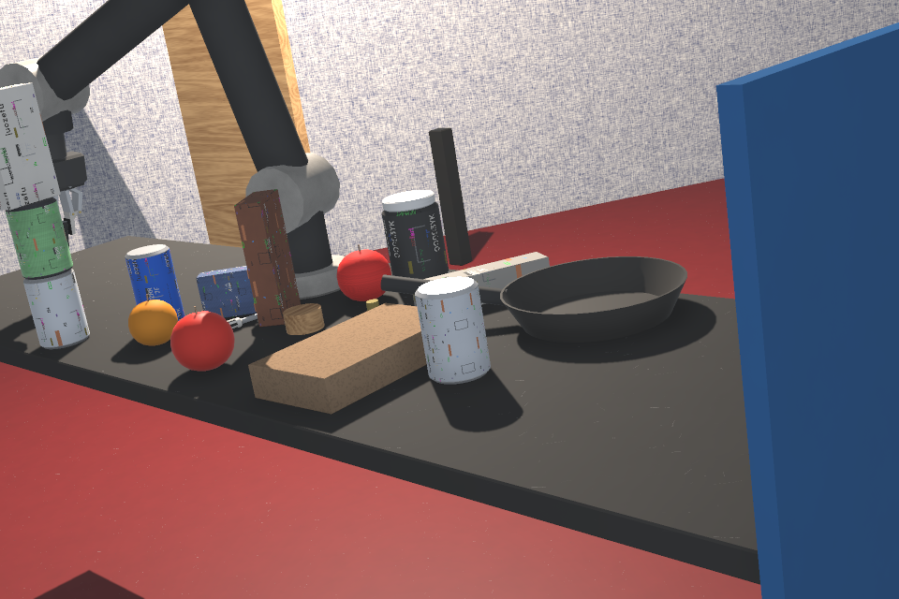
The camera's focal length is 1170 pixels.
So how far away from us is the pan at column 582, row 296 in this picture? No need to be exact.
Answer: Its depth is about 1.6 m.
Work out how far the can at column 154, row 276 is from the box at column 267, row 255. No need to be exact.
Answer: I'd say 0.2 m.
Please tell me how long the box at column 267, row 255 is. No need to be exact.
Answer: It measures roughly 0.2 m.
